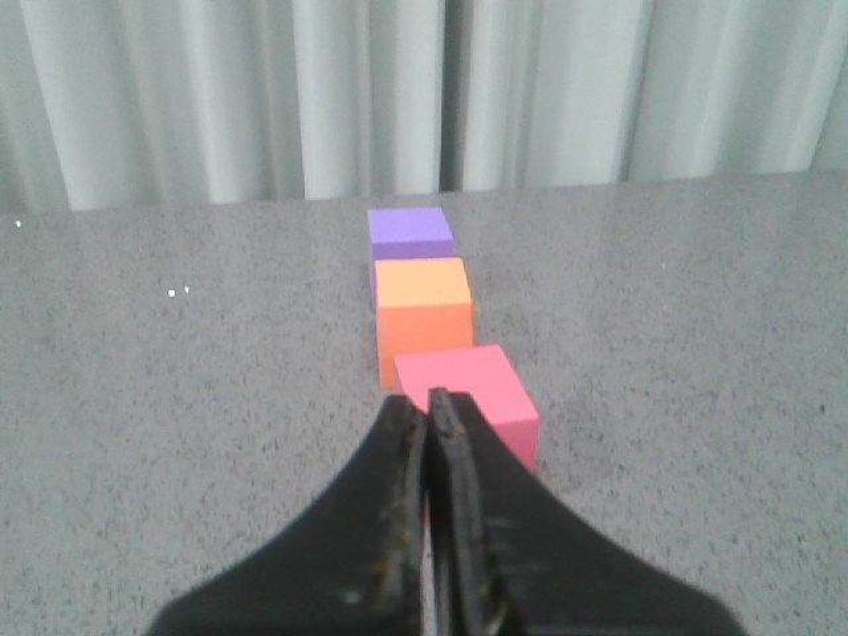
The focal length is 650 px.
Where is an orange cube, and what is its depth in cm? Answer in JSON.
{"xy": [425, 305], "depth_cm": 39.5}
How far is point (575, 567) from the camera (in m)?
0.065
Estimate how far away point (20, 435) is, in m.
0.381
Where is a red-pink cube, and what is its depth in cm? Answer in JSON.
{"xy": [481, 371], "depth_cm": 33.9}
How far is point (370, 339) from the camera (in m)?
0.471
